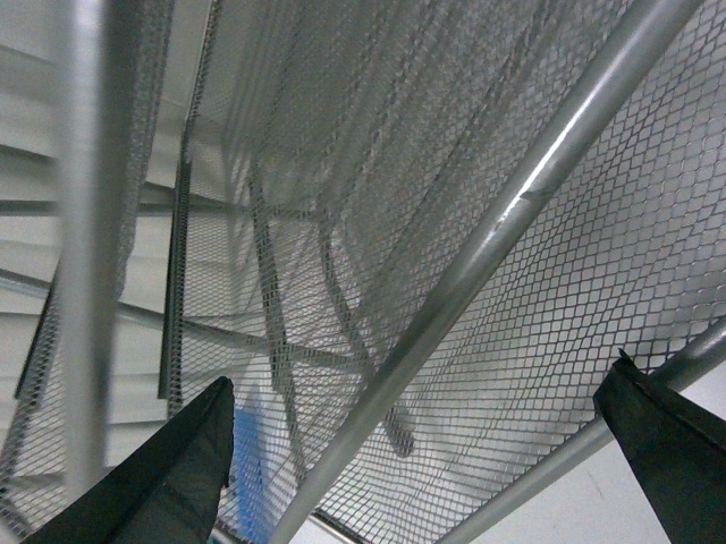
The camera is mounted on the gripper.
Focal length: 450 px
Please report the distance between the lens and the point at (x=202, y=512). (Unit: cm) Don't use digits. Eight centimetres
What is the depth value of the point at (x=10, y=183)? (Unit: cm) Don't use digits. Thirty-six centimetres
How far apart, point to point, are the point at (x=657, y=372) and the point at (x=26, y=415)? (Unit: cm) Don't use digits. Twenty-three centimetres
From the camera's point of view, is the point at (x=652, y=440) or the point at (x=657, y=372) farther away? The point at (x=657, y=372)
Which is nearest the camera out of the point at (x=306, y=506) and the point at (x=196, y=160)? The point at (x=306, y=506)
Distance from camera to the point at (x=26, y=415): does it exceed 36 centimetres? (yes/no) No
